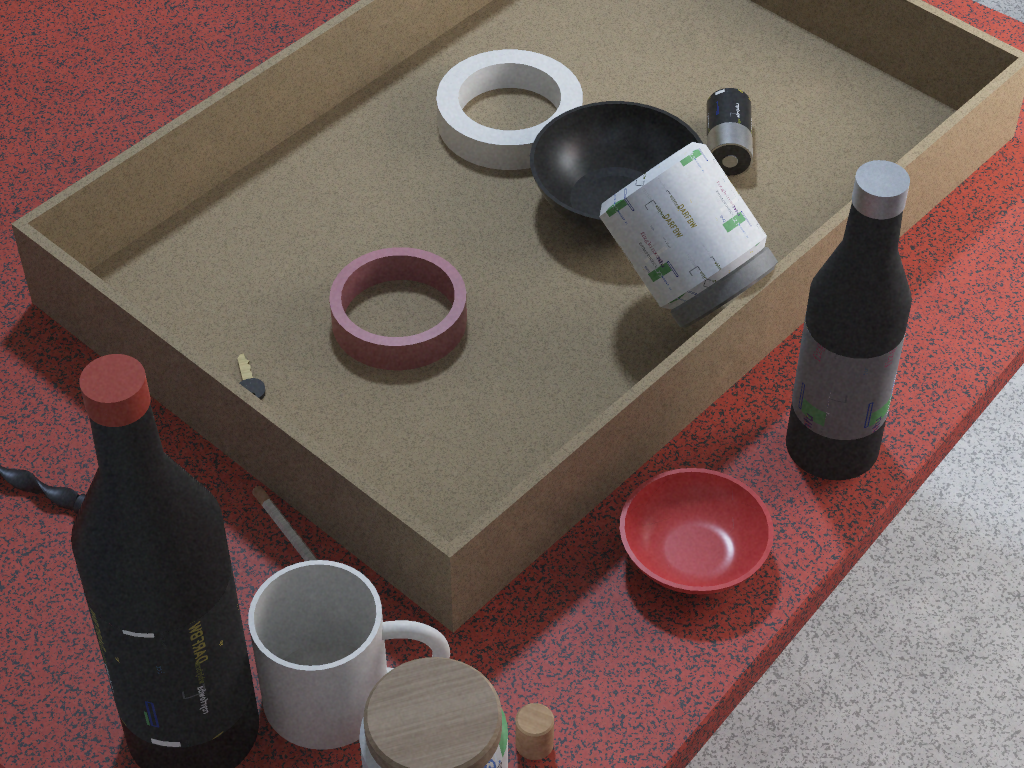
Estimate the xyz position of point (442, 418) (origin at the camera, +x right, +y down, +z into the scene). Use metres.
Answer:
(-0.045, 0.022, 1.280)

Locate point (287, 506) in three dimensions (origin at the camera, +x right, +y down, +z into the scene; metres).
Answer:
(-0.141, 0.077, 1.236)

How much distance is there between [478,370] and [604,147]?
223 mm

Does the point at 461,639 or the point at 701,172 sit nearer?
the point at 461,639

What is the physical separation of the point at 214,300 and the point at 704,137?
1.259ft

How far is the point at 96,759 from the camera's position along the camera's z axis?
3.664 feet

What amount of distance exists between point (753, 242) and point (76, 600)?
1.560 ft

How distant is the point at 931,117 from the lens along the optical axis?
1474mm

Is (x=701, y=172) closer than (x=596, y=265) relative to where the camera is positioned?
Yes

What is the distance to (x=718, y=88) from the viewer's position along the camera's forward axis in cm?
149.6

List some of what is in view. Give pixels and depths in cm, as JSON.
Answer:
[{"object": "battery", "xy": [730, 130], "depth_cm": 141.5}]

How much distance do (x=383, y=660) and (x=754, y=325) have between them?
34.4cm

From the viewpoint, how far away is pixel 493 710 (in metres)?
1.019

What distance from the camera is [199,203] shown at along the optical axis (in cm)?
141.3

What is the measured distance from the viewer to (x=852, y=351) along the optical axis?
1.159m

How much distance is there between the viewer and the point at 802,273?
4.240 ft

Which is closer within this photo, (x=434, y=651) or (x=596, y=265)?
(x=434, y=651)

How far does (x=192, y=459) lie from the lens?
1.261 metres
